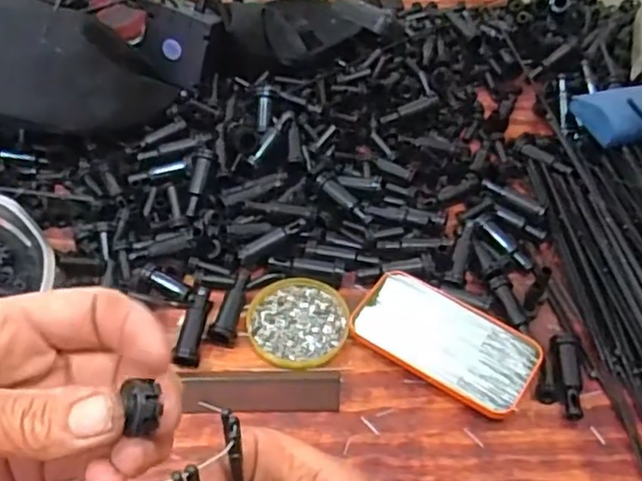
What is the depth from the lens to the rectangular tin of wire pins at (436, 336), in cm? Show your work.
Edges: (366, 294), (527, 389)
True span parallel to the image plane ≈ 14.9 cm
Apparent span = √((527 - 366)² + (389 - 294)²) = 187 px
Focal length ≈ 660 px
Depth = focal length · true span / apparent span = 660 · 14.9 / 187 = 52.6 cm
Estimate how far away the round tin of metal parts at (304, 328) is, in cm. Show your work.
Edges: (245, 323), (349, 323)
True span parallel to the image plane ≈ 8.7 cm
Apparent span = 349 - 245 = 104 px
Depth = focal length · true span / apparent span = 660 · 8.7 / 104 = 55.2 cm
